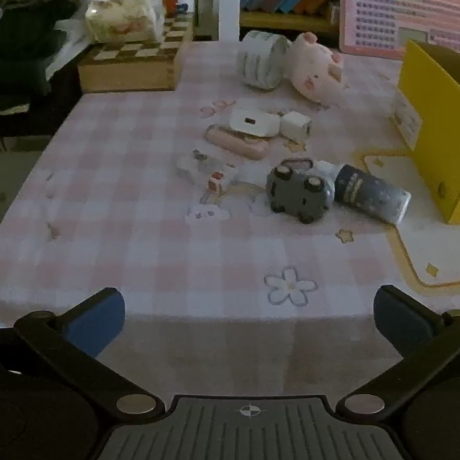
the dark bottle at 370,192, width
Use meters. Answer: The dark bottle at 370,192 has a width of 0.037 metres.
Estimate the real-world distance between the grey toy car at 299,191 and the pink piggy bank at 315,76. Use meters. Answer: As the crow flies, the grey toy car at 299,191 to the pink piggy bank at 315,76 is 0.226 metres.
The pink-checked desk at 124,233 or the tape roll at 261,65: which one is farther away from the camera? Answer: Ranking the pink-checked desk at 124,233 and the tape roll at 261,65 by depth, the farther comes out as the tape roll.
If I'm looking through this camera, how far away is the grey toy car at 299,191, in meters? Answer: From the look of it, the grey toy car at 299,191 is 0.335 metres from the camera.
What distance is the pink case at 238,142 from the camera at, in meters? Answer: The camera is separated from the pink case at 238,142 by 0.419 metres.
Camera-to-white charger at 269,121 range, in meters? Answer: From the lens, the white charger at 269,121 is about 0.415 metres away.
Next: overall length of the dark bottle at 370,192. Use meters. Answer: End to end, the dark bottle at 370,192 spans about 0.072 metres.
